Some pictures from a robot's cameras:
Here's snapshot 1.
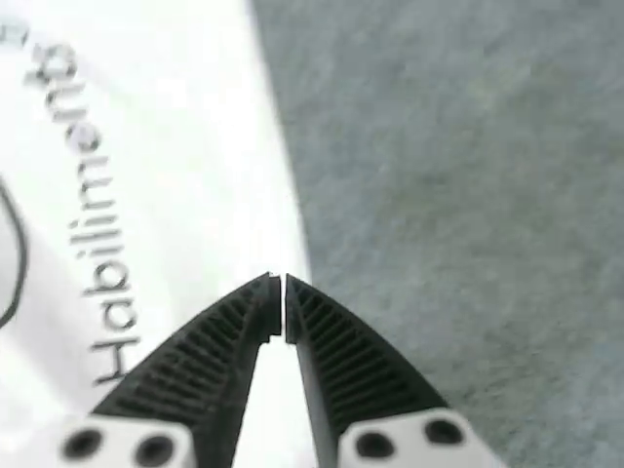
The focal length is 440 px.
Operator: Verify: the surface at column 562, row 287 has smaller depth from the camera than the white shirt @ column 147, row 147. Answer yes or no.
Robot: no
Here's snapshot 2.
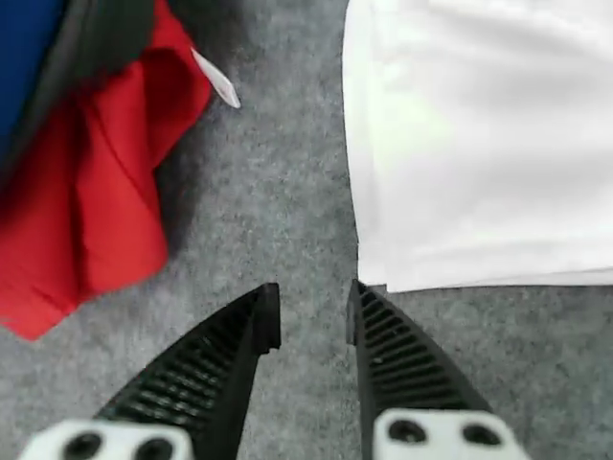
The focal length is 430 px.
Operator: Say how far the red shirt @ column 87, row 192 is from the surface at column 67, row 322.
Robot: about 64 mm
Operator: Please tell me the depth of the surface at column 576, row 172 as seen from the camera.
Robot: about 153 mm
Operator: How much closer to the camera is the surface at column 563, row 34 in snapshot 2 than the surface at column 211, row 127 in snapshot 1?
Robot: 39 mm
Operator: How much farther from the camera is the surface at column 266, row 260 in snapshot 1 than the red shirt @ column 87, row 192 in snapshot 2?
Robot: 57 mm
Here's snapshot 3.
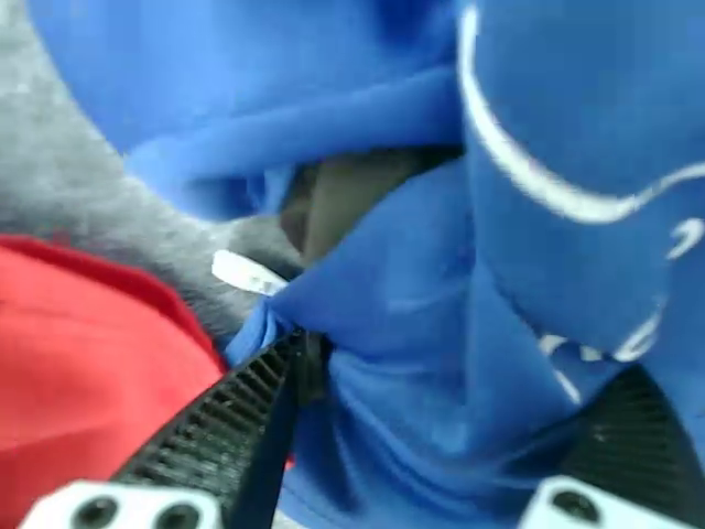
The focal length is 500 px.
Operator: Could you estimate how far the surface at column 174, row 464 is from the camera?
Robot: about 83 mm
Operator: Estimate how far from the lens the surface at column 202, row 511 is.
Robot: about 71 mm
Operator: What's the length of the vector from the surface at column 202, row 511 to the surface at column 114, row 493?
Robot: about 13 mm
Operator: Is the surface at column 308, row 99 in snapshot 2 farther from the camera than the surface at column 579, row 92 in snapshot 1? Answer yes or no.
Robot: no
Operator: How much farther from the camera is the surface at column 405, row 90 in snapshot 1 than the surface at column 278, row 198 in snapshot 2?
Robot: 28 mm
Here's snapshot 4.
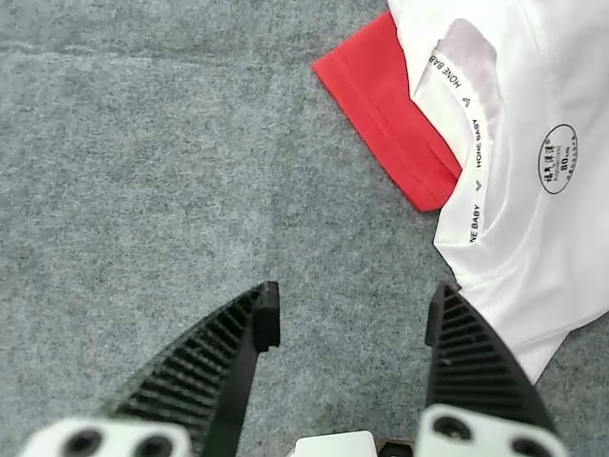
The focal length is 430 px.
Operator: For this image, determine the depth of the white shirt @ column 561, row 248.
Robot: about 218 mm
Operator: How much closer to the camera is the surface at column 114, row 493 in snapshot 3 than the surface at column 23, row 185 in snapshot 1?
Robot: 101 mm
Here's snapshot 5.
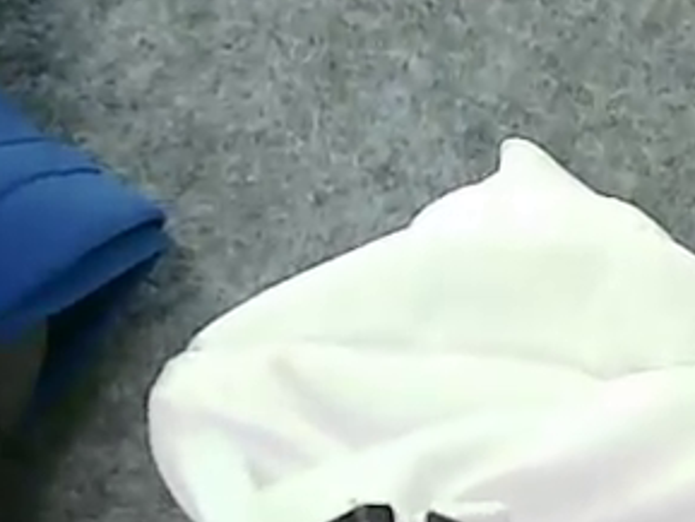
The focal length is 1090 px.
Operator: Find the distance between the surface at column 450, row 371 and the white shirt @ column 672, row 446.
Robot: about 35 mm
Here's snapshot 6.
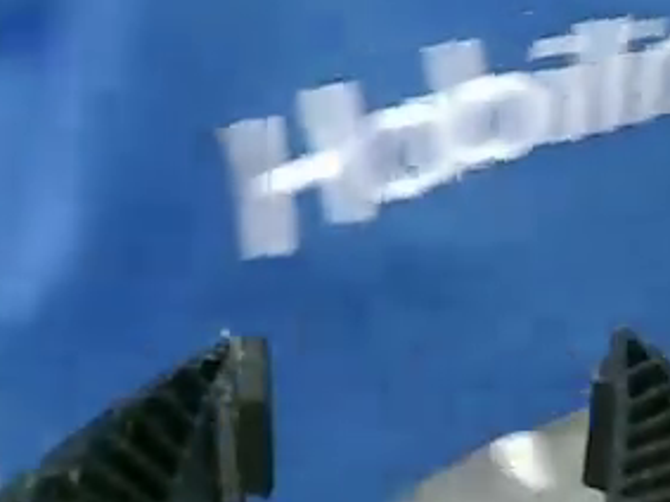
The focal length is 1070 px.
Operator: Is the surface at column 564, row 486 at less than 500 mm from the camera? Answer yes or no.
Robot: yes
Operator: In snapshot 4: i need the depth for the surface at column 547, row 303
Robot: about 217 mm
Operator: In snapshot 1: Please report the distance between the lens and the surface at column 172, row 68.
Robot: about 174 mm
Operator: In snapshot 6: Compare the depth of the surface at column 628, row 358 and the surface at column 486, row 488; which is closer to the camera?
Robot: the surface at column 628, row 358
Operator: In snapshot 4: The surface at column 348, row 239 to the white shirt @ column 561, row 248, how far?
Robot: about 107 mm
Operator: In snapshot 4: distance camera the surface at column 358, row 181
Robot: about 245 mm
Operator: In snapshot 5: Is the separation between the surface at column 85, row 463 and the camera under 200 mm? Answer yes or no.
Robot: yes
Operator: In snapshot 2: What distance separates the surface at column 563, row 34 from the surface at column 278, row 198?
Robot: about 107 mm
